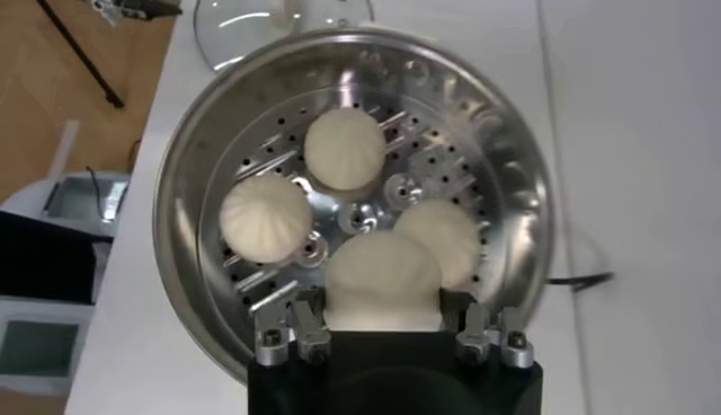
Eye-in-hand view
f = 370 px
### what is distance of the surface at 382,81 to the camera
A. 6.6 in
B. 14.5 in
B

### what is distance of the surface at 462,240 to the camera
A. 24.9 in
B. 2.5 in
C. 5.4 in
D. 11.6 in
D

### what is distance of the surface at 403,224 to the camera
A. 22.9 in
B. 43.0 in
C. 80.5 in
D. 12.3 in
D

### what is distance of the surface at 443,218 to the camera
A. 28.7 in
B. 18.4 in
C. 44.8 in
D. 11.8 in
D

